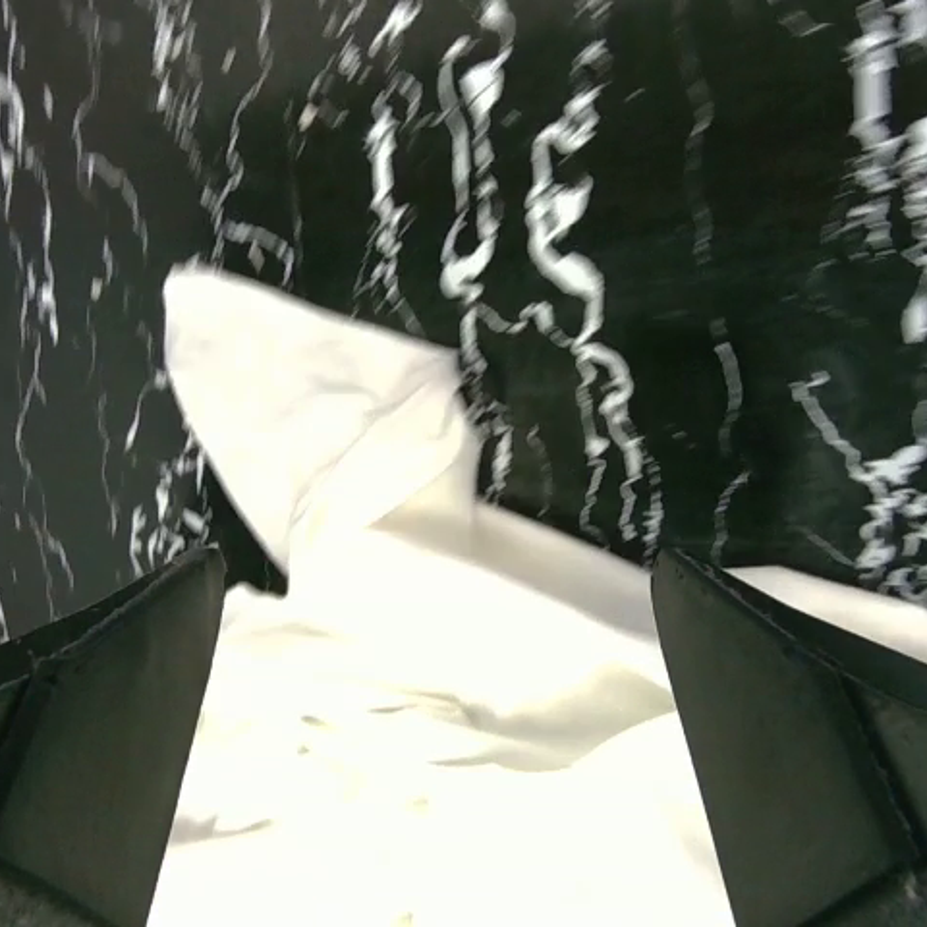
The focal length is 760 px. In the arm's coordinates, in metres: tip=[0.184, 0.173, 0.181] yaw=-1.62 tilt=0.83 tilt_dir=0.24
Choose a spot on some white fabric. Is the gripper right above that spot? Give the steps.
White fabric: pixel (439, 744)
Going straight down, the gripper lands at: (568, 482)
Error right in the image ≈ -0.049 m
Error up in the image ≈ -0.108 m
Image right, in the arm's axes = (cos(yaw), sin(yaw)) = (cos(-1.62), sin(-1.62)) = (-0.049, -0.999)
Image up, in the arm's axes = (-sin(yaw), cos(yaw)) = (0.999, -0.049)
Move = error right × image right + error up × image up = -0.049 × (-0.049, -0.999) + (-0.108) × (0.999, -0.049) = (-0.105, 0.054) m
New position = tip + move = (0.184, 0.173) + (-0.105, 0.054) = (0.079, 0.227) m
Distance to move = √((-0.105)² + 0.054²) = 0.118 m
Lined up (within 0.02 m)? 0.118 ≥ 0.02, so no
